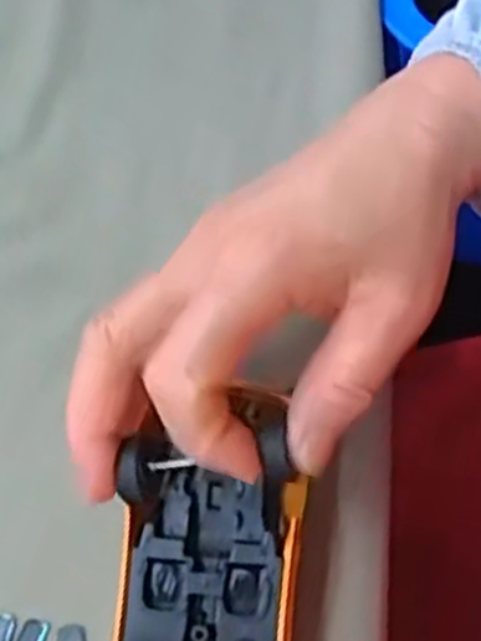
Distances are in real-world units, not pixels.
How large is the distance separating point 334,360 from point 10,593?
137 mm

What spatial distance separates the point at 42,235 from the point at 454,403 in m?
0.234

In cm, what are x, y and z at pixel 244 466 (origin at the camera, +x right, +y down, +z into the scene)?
(0.2, 4.0, 27.7)

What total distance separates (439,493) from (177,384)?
27.7 cm

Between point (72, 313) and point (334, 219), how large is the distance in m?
0.138

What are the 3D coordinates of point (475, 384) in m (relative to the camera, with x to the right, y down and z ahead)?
(0.123, 0.033, 0.501)

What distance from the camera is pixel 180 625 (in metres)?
0.295

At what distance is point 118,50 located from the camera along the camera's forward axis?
424 mm

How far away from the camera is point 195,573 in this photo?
0.297 m

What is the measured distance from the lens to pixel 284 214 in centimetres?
26.9

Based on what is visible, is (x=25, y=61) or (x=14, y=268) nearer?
(x=14, y=268)

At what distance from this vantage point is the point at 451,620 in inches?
21.07

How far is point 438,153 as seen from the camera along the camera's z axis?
277mm

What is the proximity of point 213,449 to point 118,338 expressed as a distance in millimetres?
42

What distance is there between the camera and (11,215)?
15.45 inches

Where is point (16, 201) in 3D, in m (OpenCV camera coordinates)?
(-0.088, -0.048, 0.395)

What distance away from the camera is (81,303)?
0.374 meters

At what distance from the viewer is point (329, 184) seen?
0.898 feet

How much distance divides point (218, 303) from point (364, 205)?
49 mm
